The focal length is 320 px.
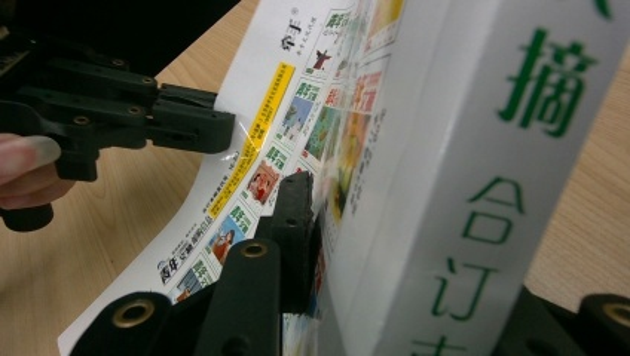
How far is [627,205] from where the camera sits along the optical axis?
0.133 m

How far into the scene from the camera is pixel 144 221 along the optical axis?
23.6cm

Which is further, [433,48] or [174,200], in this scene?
[174,200]

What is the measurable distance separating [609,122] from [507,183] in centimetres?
16.5

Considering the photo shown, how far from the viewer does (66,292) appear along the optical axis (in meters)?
0.230

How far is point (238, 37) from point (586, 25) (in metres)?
0.318

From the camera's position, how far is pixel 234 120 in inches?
7.34

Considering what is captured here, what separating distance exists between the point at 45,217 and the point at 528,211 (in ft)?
0.843

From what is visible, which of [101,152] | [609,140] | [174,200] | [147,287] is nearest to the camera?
[609,140]

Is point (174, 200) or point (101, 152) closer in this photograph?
point (174, 200)

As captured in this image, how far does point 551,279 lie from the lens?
0.130 metres

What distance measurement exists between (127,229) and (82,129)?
0.405 ft

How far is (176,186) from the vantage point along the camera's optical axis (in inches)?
9.49

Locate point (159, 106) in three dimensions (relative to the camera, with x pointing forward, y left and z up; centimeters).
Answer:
(15.9, 7.6, 3.6)

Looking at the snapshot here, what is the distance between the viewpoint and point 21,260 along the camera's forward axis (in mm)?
268

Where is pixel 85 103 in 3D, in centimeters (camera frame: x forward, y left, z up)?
(14.6, 10.4, 3.4)

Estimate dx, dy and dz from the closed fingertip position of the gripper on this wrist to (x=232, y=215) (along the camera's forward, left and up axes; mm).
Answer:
(71, 55, -15)

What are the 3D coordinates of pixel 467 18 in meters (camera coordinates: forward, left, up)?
(0.035, -0.017, 0.018)

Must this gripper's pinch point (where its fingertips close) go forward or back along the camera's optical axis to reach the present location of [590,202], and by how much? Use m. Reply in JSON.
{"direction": "forward", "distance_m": 0.026}

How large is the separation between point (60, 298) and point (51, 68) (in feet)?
0.540

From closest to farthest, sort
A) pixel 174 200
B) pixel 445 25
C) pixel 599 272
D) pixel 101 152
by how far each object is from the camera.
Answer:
pixel 445 25, pixel 599 272, pixel 174 200, pixel 101 152

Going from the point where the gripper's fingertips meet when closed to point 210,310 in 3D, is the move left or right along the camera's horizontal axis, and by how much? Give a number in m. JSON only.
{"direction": "left", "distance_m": 0.027}

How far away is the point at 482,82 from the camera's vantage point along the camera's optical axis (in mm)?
34

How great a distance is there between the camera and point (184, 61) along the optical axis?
328mm

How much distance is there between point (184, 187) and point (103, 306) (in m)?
0.092

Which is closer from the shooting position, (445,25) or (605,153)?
(445,25)

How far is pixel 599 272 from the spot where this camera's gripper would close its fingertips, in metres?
0.109
